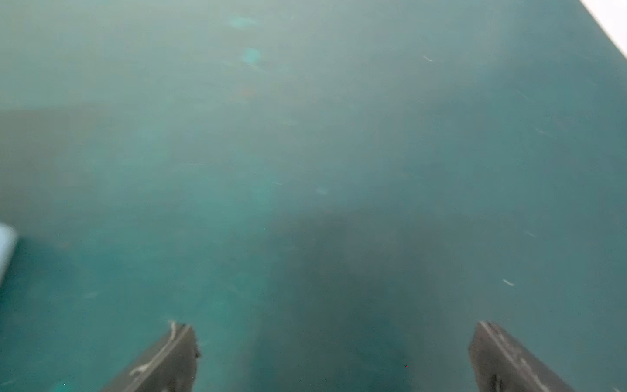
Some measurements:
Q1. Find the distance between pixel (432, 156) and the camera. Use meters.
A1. In camera coordinates, pixel (432, 156) has a depth of 0.189 m.

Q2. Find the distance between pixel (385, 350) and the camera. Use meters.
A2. In camera coordinates, pixel (385, 350) has a depth of 0.146 m.

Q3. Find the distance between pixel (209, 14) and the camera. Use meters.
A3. In camera coordinates, pixel (209, 14) has a depth of 0.260 m.

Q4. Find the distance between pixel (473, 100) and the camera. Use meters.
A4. In camera coordinates, pixel (473, 100) has a depth of 0.208 m.

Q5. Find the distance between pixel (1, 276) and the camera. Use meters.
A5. In camera coordinates, pixel (1, 276) has a depth of 0.166 m.

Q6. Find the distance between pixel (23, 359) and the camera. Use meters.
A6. In camera coordinates, pixel (23, 359) has a depth of 0.151 m.

